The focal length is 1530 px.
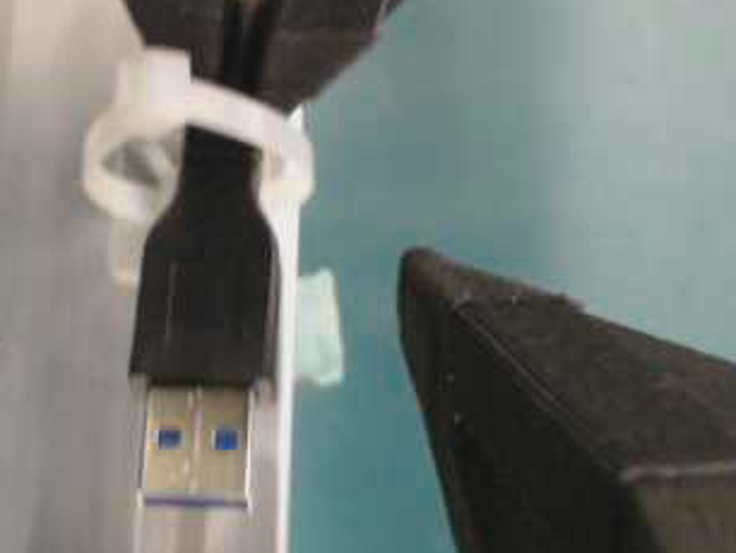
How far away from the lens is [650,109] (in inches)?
9.59

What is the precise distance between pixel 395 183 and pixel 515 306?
0.108 meters

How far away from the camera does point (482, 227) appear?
0.235m

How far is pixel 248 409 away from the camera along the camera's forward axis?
0.154 m

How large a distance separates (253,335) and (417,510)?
75mm

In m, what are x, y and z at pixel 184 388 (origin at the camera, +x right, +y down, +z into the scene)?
(-0.018, 0.011, 0.154)

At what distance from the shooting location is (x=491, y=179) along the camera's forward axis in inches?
9.33

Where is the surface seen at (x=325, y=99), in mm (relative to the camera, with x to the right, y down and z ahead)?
(-6, -27, 237)

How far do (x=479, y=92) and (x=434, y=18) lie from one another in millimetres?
14

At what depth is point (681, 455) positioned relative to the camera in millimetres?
90

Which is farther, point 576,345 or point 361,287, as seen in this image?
point 361,287

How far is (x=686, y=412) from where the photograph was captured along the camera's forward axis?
0.097m

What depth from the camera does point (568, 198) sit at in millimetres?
238

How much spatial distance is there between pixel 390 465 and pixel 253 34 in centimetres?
8.6

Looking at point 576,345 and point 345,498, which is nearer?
point 576,345

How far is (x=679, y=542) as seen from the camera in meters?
0.082

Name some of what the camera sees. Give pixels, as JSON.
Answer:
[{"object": "USB cable", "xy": [200, 282]}, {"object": "ring", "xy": [256, 123]}]

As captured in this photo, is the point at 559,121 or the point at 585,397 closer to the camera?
the point at 585,397
